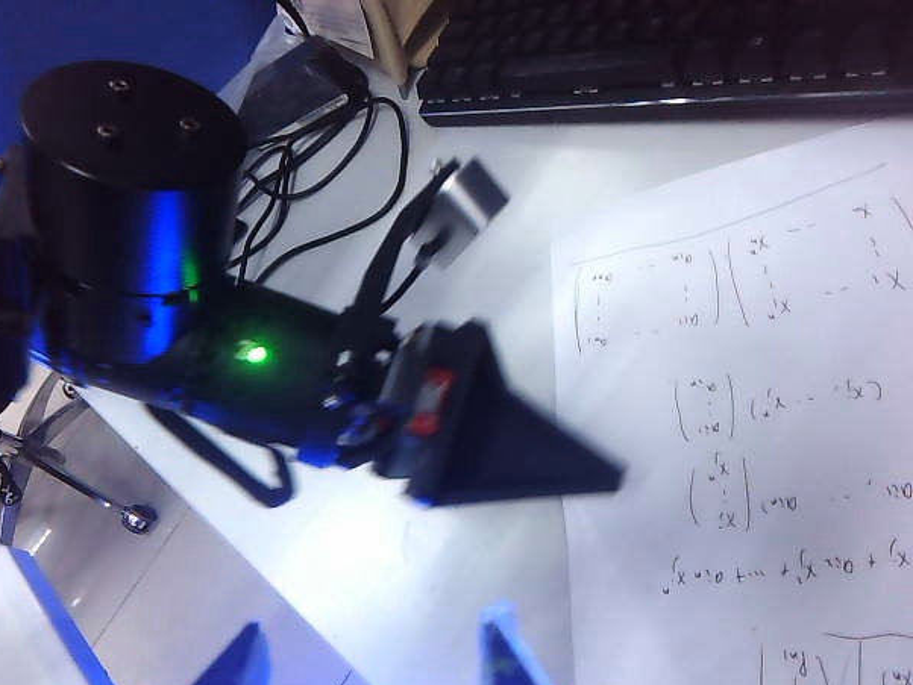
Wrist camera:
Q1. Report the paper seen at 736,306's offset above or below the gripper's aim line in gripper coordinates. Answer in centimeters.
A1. 6.2 down

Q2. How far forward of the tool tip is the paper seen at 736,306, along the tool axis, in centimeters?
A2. 22.4

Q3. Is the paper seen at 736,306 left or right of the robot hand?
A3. right

